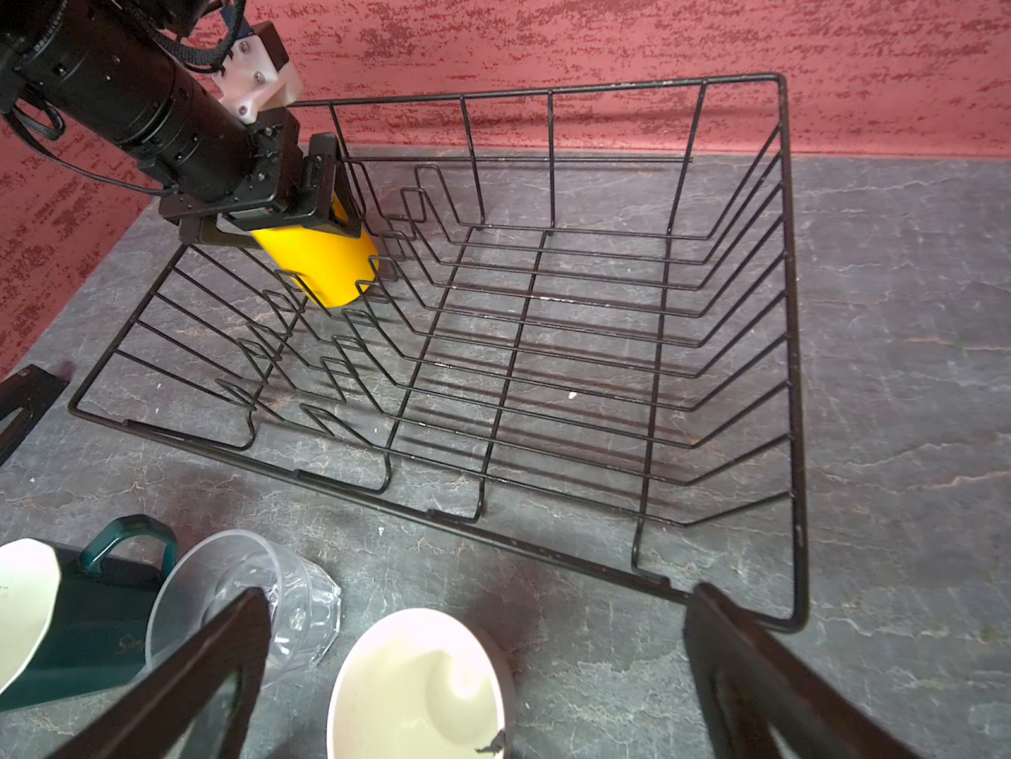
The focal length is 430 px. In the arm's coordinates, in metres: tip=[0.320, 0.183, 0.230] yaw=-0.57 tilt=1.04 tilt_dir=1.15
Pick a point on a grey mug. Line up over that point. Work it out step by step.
Grey mug: at (415, 682)
Spot straight below the gripper: (553, 643)
Offset right in the image: about -0.088 m
Offset up in the image: about -0.021 m
Image right, in the arm's axes = (cos(yaw), sin(yaw)) = (cos(-0.57), sin(-0.57)) = (0.842, -0.540)
Image up, in the arm's axes = (-sin(yaw), cos(yaw)) = (0.540, 0.842)
Move = offset right * image right + offset up * image up = -0.088 * (0.842, -0.540) + (-0.021) * (0.540, 0.842) = (-0.085, 0.030) m
Target = tip + move = (0.320, 0.183) + (-0.085, 0.030) = (0.235, 0.213) m
Distance to move = sqrt((-0.085)^2 + 0.030^2) = 0.090 m
Lined up before the move (within 0.02 m)? 0.090 >= 0.02, so no
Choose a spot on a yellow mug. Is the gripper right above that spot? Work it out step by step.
Yellow mug: at (323, 262)
Spot straight below the gripper: (553, 643)
Offset right in the image: about -0.164 m
Offset up in the image: about 0.262 m
Image right, in the arm's axes = (cos(yaw), sin(yaw)) = (cos(-0.57), sin(-0.57)) = (0.842, -0.540)
Image up, in the arm's axes = (-sin(yaw), cos(yaw)) = (0.540, 0.842)
Move = offset right * image right + offset up * image up = -0.164 * (0.842, -0.540) + 0.262 * (0.540, 0.842) = (0.003, 0.309) m
Target = tip + move = (0.320, 0.183) + (0.003, 0.309) = (0.323, 0.492) m
Distance to move = sqrt(0.003^2 + 0.309^2) = 0.309 m
Lined up (within 0.02 m)? 0.309 >= 0.02, so no
